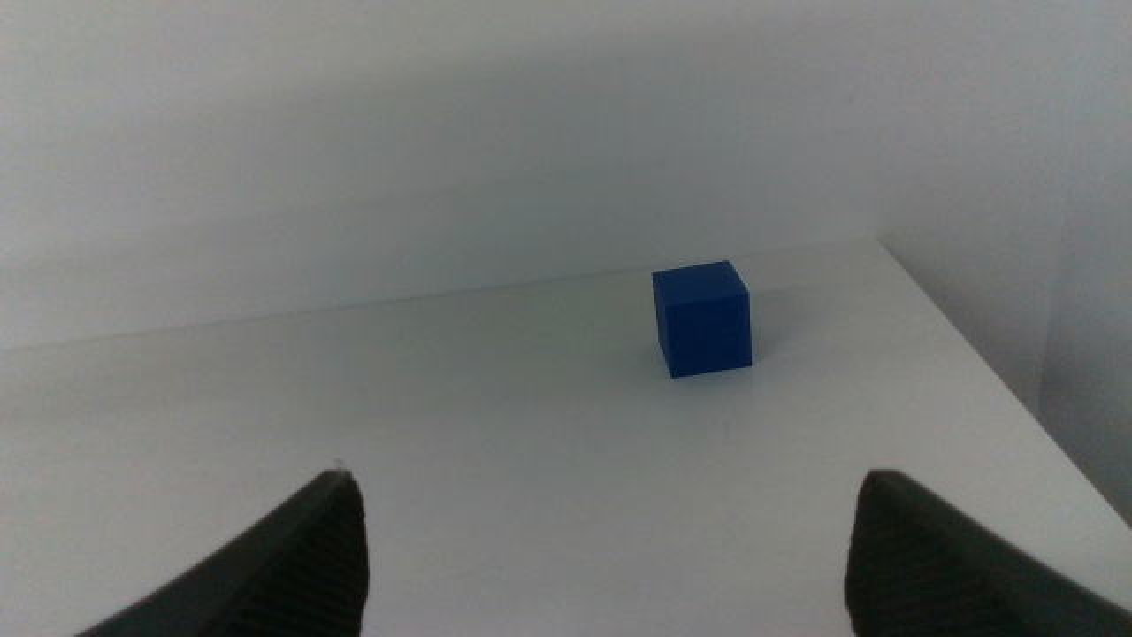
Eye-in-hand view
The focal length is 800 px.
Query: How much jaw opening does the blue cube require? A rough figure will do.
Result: About 5 cm
